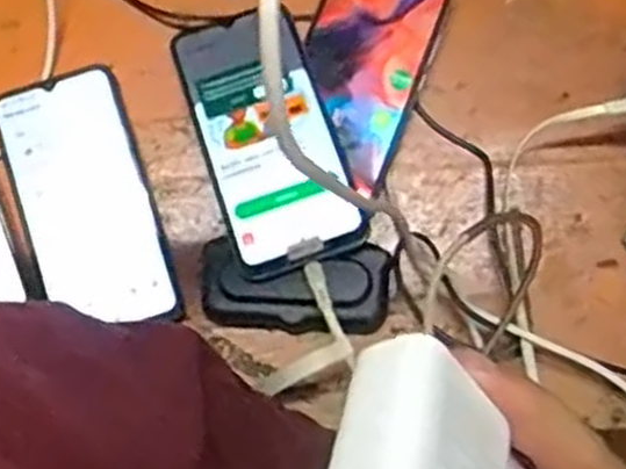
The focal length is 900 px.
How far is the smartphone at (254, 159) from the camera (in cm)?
52.3
